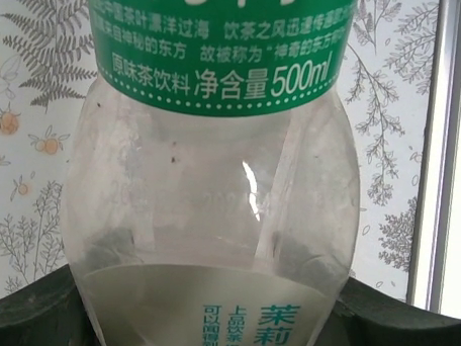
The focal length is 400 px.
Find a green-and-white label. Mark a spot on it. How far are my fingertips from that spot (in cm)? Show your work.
Where the fingertips would meet: pixel (201, 239), depth ~ 14.9 cm
Green-and-white label: pixel (207, 30), depth ~ 4.9 cm
Forward = object depth - fingertip depth = 4.9 - 14.9 = -10.0 cm
Right of the fingertips ~ 0.0 cm
Down from the fingertips ~ -3.8 cm
Total distance = sqrt(forward**2 + right**2 + down**2) = sqrt((-10.0)**2 + 0.0**2 + (-3.8)**2) = 10.7 cm
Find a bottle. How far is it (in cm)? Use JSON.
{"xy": [209, 212], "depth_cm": 6.2}
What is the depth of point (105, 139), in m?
0.068
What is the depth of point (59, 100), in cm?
33.0
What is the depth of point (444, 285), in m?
0.282
